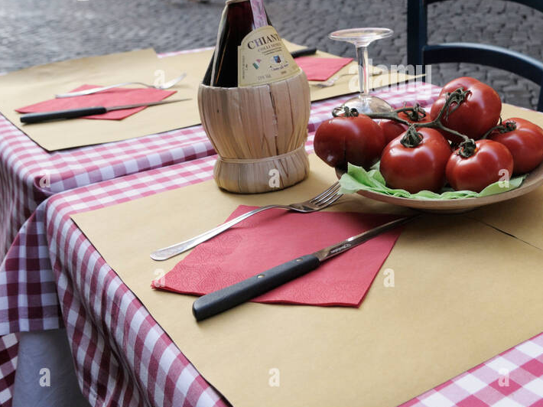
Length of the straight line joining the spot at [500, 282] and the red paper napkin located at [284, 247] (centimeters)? 20.3 centimeters.
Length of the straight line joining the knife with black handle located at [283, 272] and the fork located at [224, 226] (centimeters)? 13.6 centimeters.
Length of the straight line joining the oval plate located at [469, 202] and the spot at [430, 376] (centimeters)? 21.5 centimeters.
